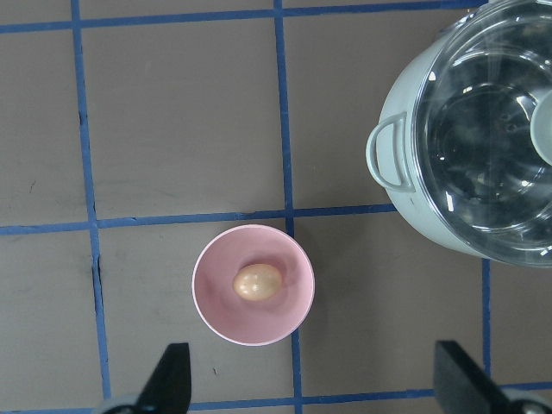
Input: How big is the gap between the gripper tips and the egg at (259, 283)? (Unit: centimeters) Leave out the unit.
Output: 31.4
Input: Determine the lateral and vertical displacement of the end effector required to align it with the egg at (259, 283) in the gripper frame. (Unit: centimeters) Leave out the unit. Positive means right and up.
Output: [-3.5, -6.4]
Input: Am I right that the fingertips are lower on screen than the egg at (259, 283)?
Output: Yes
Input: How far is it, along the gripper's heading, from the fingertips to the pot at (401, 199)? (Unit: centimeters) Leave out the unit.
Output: 25.4
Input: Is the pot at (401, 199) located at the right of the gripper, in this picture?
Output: Yes
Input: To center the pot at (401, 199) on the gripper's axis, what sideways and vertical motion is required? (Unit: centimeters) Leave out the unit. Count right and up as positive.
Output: [11.4, 4.0]
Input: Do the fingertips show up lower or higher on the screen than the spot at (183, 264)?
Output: Lower
